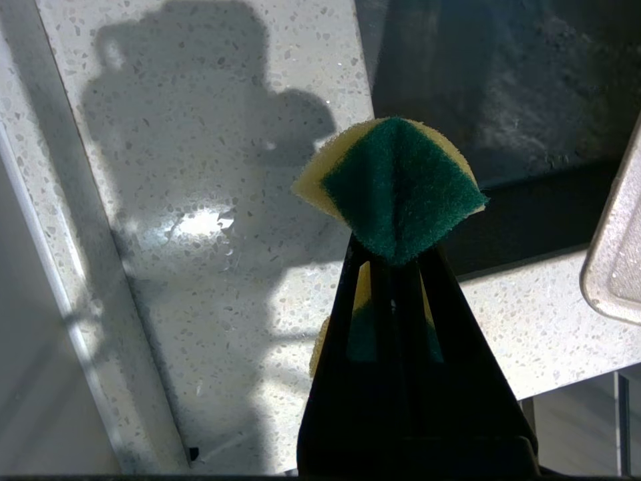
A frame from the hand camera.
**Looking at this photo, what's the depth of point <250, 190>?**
Somewhere near 247 mm.

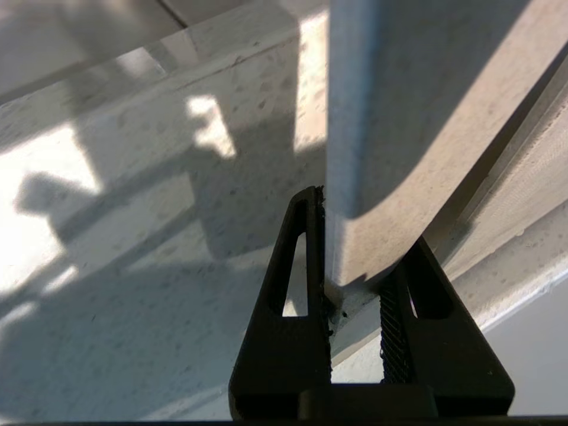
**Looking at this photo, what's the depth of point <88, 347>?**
Somewhere near 157 mm.

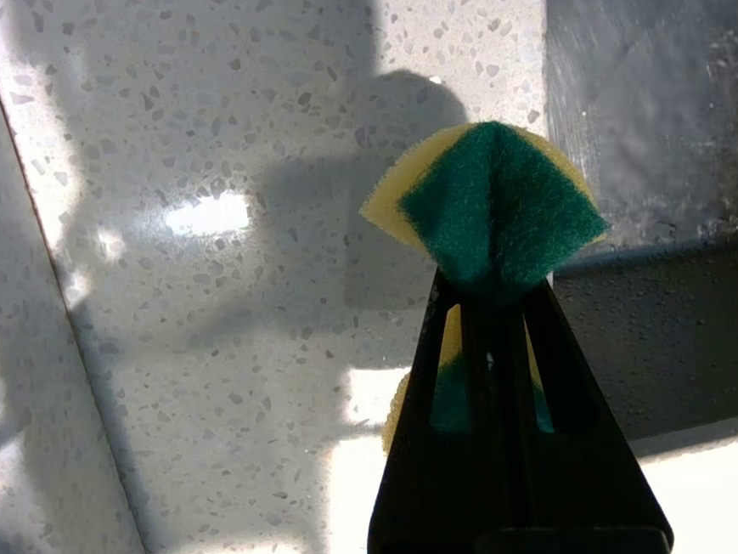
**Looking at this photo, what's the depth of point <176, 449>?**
Somewhere near 194 mm.

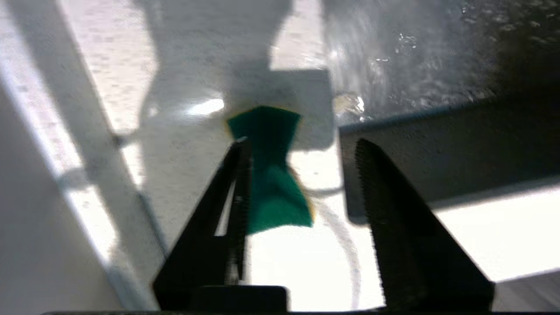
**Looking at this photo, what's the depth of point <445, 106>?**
Somewhere near 428 mm.

